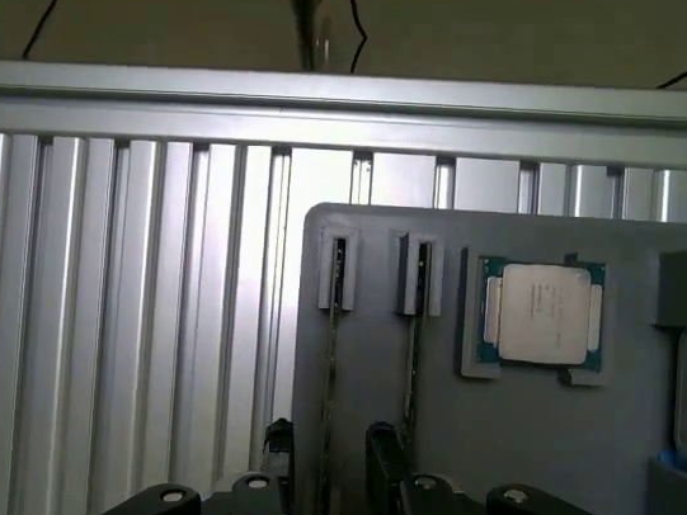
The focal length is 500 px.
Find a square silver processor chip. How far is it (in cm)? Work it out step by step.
Position in the image: (541, 312)
Endpoints: (488, 312), (588, 316)
Size in pixels = sqrt((588 - 488)^2 + (316 - 312)^2) = 100 px
Real size ≈ 4.3 cm
Depth = focal length * real size / size in pixels = 500 * 4.3 / 100 = 21.5 cm
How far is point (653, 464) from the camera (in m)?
0.217
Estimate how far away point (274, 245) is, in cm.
24.3
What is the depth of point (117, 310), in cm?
24.6
